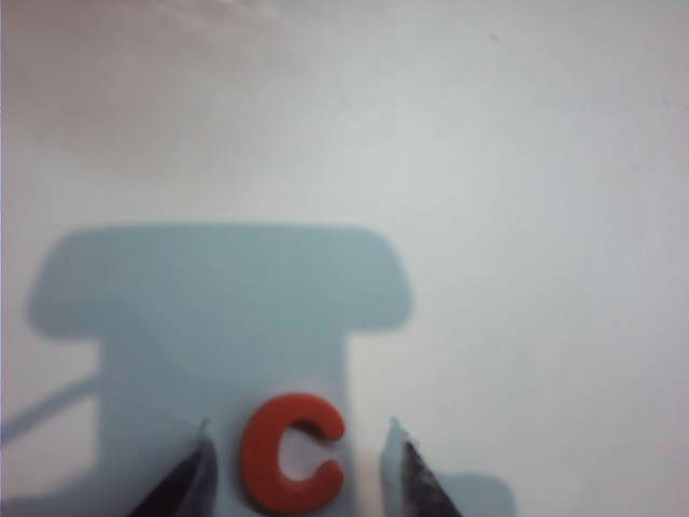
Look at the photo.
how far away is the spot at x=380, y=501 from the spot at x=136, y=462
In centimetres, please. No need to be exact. 5
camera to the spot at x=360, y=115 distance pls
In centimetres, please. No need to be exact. 12
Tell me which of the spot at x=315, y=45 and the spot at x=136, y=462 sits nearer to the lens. spot at x=136, y=462
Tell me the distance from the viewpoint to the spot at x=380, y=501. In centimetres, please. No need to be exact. 11
